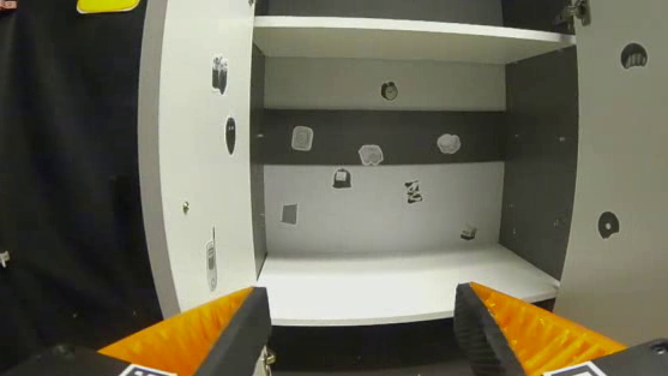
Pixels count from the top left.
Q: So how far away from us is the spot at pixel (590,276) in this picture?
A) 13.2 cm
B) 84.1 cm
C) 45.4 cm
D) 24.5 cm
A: C
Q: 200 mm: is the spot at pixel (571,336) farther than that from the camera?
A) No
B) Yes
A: A
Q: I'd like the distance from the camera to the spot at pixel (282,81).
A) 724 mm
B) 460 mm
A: A
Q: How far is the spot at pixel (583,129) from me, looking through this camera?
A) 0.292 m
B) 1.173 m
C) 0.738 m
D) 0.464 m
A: D
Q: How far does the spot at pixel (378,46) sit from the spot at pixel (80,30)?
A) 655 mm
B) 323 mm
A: A
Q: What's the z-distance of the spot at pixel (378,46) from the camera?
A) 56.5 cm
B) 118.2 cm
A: A
